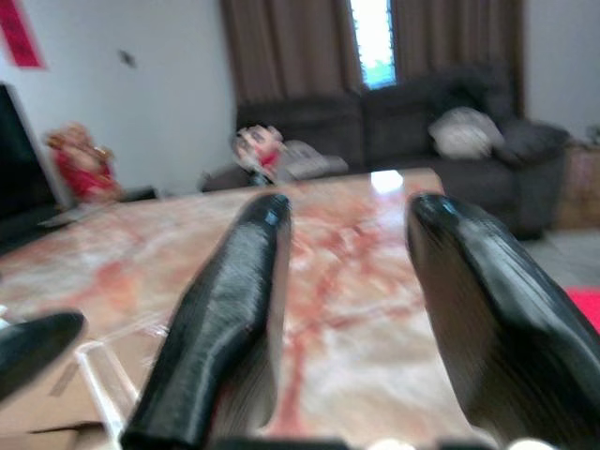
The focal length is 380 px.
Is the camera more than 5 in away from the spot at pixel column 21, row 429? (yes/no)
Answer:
yes
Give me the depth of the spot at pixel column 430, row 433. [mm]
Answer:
229 mm
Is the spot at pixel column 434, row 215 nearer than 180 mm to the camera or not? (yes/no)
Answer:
yes
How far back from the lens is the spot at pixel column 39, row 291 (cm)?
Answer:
55.9 cm
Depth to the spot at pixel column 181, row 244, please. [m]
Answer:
0.636 m
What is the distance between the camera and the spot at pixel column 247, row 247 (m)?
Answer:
0.066 m
